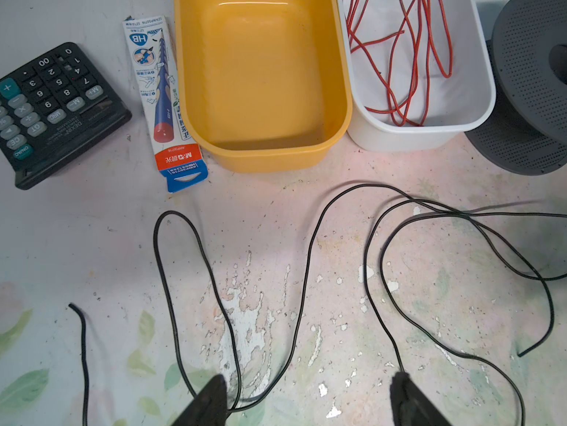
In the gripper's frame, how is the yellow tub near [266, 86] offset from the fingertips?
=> Using the gripper's own axes, the move from the fingertips to the yellow tub near [266, 86] is 4.7 cm to the left, 11.0 cm up and 29.8 cm forward.
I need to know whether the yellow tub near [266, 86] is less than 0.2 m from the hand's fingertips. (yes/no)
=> No.
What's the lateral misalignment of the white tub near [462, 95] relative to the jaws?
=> The left/right displacement of the white tub near [462, 95] relative to the tool tip is 19.5 cm to the right.
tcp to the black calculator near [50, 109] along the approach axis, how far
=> Only counting the approach direction, the black calculator near [50, 109] is forward of the fingertip plane by 22.9 cm.
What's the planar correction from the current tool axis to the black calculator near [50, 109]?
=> In the tool frame, pointing the fingers straight at the black calculator near [50, 109] calls for a shift of 26.1 cm to the left and 8.8 cm up.
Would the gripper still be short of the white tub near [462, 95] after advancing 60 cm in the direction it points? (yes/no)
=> No.
